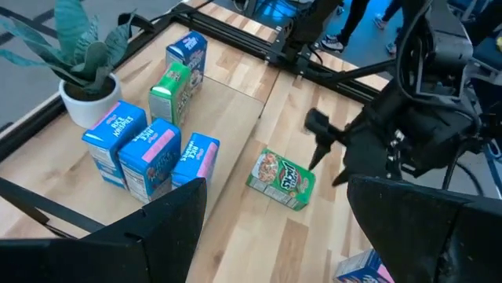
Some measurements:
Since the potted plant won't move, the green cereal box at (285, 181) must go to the left in the image to meet it.
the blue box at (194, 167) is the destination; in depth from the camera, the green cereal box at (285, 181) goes closer
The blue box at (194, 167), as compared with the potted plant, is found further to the right in the image.
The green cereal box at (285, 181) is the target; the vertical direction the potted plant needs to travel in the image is down.
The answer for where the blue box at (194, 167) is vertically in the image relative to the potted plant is down.
